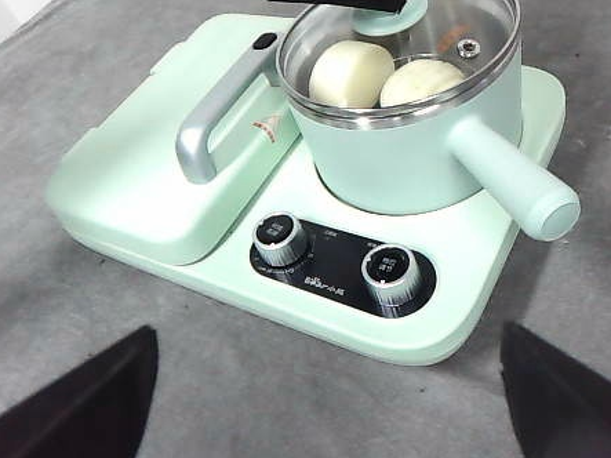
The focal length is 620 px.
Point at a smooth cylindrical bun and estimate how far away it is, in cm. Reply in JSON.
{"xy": [351, 72], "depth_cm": 42.2}
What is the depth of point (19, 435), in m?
0.081
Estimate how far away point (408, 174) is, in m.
0.383
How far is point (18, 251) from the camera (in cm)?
59.3
